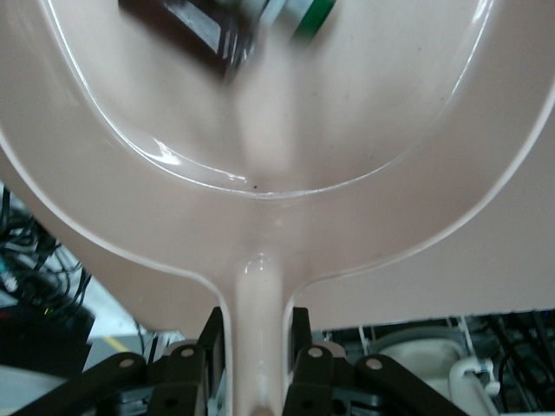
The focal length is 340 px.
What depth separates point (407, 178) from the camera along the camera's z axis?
0.165 meters

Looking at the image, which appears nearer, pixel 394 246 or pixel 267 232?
pixel 394 246

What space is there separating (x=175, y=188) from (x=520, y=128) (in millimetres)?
159

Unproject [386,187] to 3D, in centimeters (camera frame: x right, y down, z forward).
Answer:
(5.3, -1.2, 16.8)

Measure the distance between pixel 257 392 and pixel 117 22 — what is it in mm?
179

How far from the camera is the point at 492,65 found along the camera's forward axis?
149 millimetres

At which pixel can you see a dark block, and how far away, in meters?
(187, 26), 0.165 meters

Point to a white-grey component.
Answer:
[297, 4]

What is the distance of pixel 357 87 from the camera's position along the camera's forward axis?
0.171 m

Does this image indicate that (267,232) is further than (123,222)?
Yes

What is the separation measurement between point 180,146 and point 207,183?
0.079ft

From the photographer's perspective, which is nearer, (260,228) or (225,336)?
(225,336)

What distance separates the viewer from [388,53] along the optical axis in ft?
0.535

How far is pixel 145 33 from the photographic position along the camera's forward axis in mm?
165

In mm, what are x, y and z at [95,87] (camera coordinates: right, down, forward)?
(-93, -62, 168)

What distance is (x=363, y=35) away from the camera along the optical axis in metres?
0.162

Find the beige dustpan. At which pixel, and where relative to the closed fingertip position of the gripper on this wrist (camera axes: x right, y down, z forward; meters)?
(278, 113), offset (0.010, -0.114, 0.014)

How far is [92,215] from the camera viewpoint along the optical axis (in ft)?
0.453

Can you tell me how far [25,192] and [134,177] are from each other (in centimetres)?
36.7

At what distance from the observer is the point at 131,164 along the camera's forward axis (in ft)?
0.561
